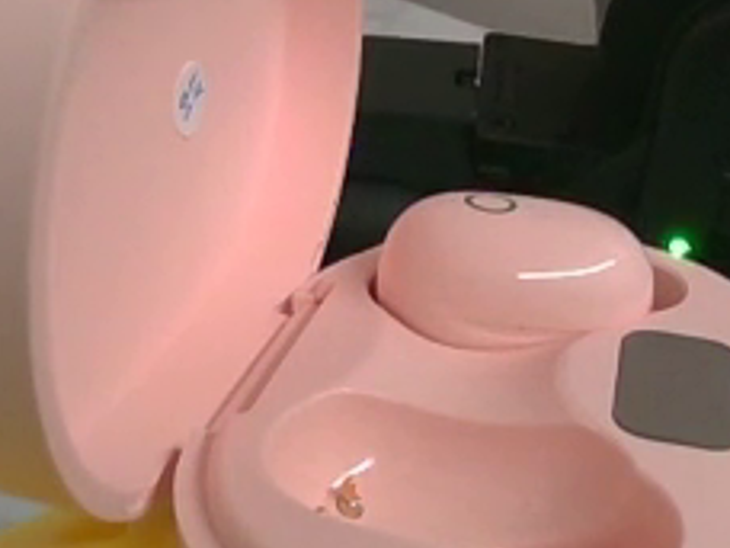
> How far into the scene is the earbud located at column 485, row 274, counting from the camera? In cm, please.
9.1
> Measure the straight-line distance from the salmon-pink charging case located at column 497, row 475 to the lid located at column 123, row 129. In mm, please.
32
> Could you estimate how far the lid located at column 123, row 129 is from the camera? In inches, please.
3.1
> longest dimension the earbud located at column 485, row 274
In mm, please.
21
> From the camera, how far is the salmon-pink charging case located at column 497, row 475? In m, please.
0.079
